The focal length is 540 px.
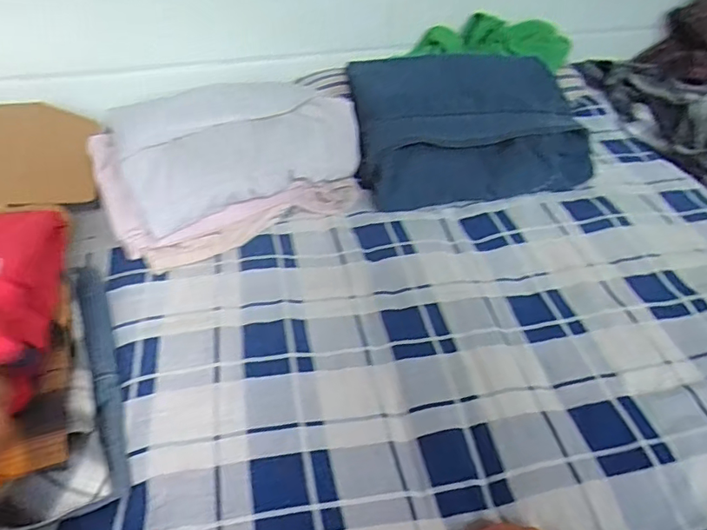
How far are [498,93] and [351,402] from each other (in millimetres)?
544

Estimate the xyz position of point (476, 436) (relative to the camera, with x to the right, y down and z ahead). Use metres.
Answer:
(0.109, 0.152, 0.478)

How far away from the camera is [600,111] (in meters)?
1.01

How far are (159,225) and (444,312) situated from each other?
339 mm

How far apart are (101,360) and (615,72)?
104.1 cm

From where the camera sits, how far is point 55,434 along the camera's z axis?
39.8 cm

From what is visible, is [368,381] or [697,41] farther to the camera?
[697,41]

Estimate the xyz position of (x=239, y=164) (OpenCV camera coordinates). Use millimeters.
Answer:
(-141, -124, 662)

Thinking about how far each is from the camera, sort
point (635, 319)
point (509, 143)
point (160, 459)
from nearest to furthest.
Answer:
point (160, 459)
point (635, 319)
point (509, 143)

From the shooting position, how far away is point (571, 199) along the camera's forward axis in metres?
0.78

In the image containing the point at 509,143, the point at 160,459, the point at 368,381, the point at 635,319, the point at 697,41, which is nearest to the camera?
the point at 160,459

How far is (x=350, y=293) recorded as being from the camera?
613 millimetres

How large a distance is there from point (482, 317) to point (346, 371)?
0.17m

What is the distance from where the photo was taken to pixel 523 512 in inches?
16.83

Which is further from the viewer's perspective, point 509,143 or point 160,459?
point 509,143

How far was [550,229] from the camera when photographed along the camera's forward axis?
2.361 ft

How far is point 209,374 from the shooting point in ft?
1.67

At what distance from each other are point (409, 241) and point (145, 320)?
32.7 cm

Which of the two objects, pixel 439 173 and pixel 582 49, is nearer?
pixel 439 173

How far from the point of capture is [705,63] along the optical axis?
1030mm

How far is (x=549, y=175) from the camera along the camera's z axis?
775 mm

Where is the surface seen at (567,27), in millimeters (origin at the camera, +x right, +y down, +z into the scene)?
(442, -490, 1109)

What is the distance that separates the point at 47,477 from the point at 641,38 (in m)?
1.25
